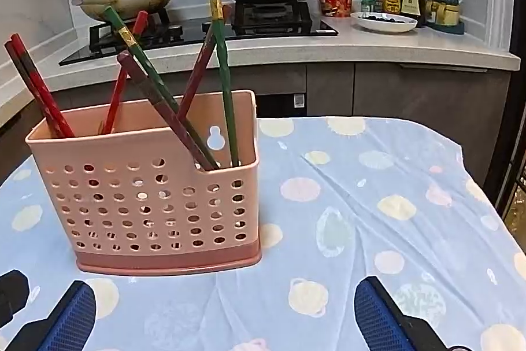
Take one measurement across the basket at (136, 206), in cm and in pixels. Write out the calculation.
Actual size ≈ 15.9 cm
Edges: (138, 100), (154, 274)
Apparent size = √((154 - 138)² + (274 - 100)²) = 175 px
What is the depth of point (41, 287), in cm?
31.6
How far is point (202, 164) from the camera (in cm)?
26.2
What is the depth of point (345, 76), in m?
0.802
